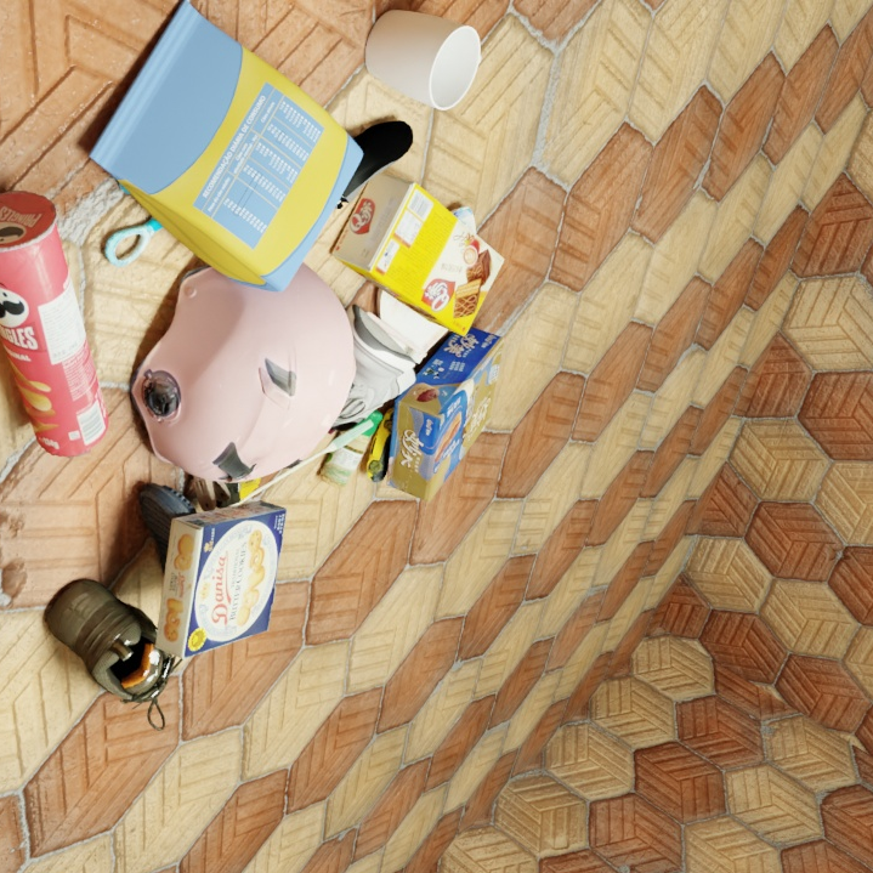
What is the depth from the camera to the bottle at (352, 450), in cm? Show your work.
Opposite edges: (379, 411), (328, 481)
True span across the view: about 11.2 cm
Span in pixels = sqrt((379 - 328)^2 + (481 - 411)^2) = 87 px
Focal length: about 1110 px
Depth = focal length * true span / span in pixels = 1110 * 11.2 / 87 = 142.9 cm
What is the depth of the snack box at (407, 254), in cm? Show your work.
Opposite edges: (352, 204), (488, 292)
True span across the view: about 18.7 cm
Span in pixels = sqrt((488 - 352)^2 + (292 - 204)^2) = 162 px
Depth = focal length * true span / span in pixels = 1110 * 18.7 / 162 = 128.1 cm
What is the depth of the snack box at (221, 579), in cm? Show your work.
Opposite edges: (220, 508), (220, 646)
True span across the view: about 14.4 cm
Span in pixels = 646 - 508 = 138 px
Depth = focal length * true span / span in pixels = 1110 * 14.4 / 138 = 115.8 cm
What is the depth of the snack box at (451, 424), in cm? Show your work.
Opposite edges: (499, 336), (392, 485)
True span across the view: about 25.0 cm
Span in pixels = sqrt((499 - 392)^2 + (485 - 336)^2) = 183 px
Depth = focal length * true span / span in pixels = 1110 * 25.0 / 183 = 151.6 cm
